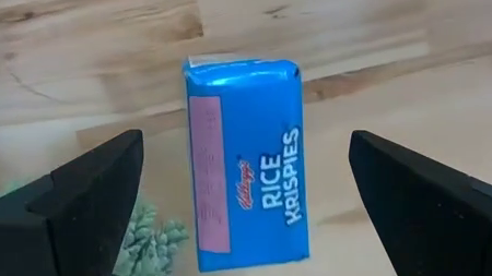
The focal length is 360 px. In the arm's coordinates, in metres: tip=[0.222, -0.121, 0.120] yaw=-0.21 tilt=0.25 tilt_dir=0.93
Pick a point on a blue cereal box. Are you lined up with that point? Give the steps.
Blue cereal box: at (244, 92)
Spot straight below the gripper: (246, 139)
Gap right in the picture ≈ 0.000 m
Gap up in the picture ≈ 0.015 m
Picture right, in the arm's axes = (cos(yaw), sin(yaw)) = (cos(-0.21), sin(-0.21)) = (0.978, -0.208)
Picture up, in the arm's axes = (-sin(yaw), cos(yaw)) = (0.208, 0.978)
Move = gap right × picture right + gap up × picture up = 0.000 × (0.978, -0.208) + 0.015 × (0.208, 0.978) = (0.003, 0.015) m
Target = tip + move = (0.222, -0.121) + (0.003, 0.015) = (0.225, -0.106) m
Length of the move = √(0.003² + 0.015²) = 0.015 m
Lined up (within 0.02 m)? 0.015 < 0.02, so yes
